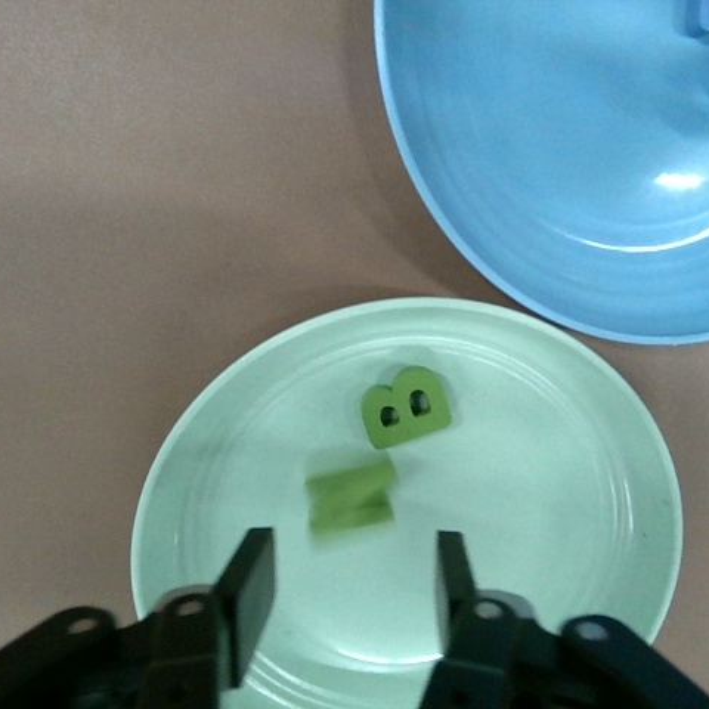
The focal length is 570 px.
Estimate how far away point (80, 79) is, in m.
0.180
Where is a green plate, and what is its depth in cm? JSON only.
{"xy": [551, 468], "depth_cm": 22.0}
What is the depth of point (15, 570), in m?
0.215
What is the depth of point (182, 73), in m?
0.182
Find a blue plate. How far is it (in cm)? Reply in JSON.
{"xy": [649, 180], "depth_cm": 20.0}
